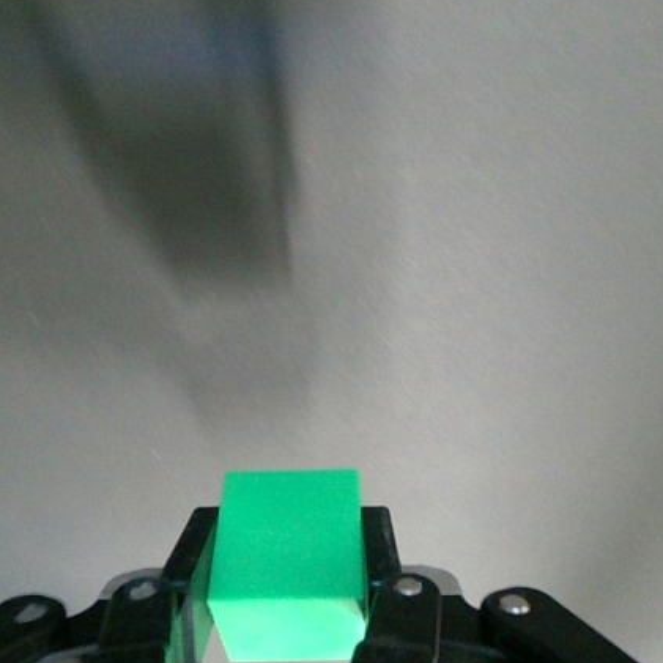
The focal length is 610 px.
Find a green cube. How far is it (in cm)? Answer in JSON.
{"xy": [285, 599], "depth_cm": 12.9}
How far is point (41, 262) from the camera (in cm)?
17.8
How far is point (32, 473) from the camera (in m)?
0.253
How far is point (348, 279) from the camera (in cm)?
19.0
